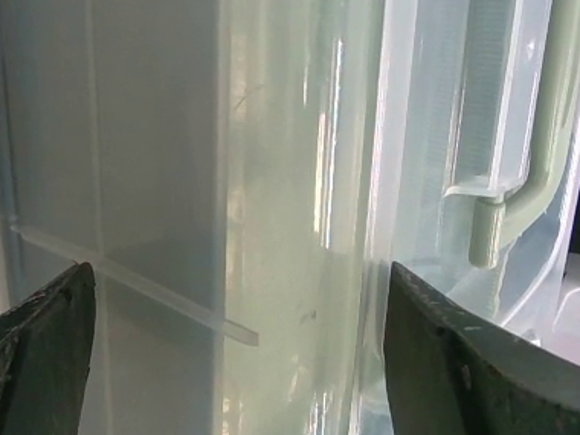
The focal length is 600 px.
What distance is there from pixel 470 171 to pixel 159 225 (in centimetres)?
10.2

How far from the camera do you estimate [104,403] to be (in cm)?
15.9

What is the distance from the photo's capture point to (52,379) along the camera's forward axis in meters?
0.105

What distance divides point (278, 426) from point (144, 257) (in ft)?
0.166

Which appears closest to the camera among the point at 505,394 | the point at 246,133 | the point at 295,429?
the point at 505,394

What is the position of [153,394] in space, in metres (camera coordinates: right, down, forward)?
(-0.033, 0.043, 0.144)

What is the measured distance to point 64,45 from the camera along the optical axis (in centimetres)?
14.9

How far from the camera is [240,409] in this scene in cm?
13.4

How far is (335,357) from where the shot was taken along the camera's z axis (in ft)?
0.486

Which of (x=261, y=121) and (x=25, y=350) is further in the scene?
(x=261, y=121)

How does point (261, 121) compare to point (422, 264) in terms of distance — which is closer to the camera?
point (261, 121)

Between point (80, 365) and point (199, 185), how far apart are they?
0.150 feet

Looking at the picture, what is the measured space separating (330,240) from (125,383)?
0.209 ft

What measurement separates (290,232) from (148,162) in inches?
1.40

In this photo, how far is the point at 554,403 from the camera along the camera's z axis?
0.065 m

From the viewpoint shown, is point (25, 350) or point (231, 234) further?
point (231, 234)

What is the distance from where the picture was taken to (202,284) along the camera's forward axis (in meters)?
0.128

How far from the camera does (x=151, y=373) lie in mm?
143

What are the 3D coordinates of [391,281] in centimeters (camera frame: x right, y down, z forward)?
(2.2, 1.4, 13.2)

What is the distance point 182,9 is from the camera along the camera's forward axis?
0.118 meters

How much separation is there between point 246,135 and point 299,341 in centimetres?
5.1

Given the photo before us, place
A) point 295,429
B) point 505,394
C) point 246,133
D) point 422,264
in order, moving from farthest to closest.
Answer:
1. point 422,264
2. point 295,429
3. point 246,133
4. point 505,394

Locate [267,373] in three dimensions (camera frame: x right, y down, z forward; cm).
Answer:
(-0.5, 3.5, 13.6)
